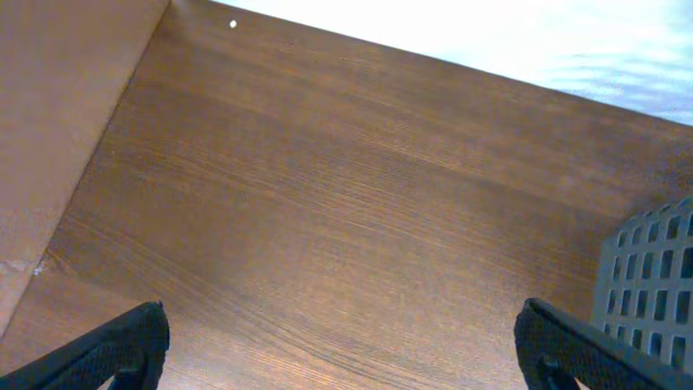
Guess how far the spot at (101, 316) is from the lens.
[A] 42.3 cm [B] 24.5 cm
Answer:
[A]
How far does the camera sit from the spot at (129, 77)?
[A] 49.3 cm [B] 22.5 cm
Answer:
[A]
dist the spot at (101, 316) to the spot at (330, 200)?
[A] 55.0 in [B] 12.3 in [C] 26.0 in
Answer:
[B]
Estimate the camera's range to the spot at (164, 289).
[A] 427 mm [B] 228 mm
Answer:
[A]
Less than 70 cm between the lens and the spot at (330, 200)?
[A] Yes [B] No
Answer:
[A]
